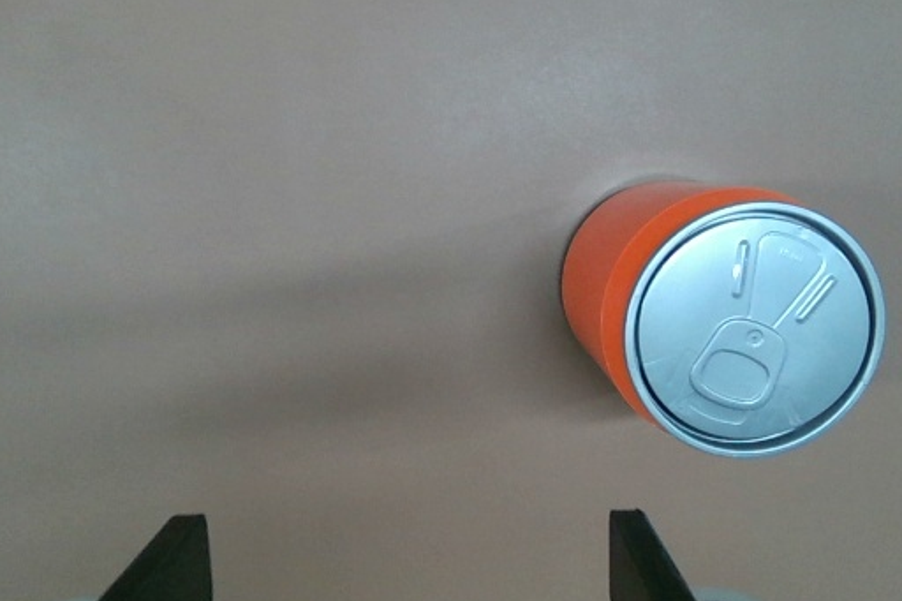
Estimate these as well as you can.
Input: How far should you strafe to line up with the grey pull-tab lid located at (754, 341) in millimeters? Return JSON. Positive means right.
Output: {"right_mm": 203}
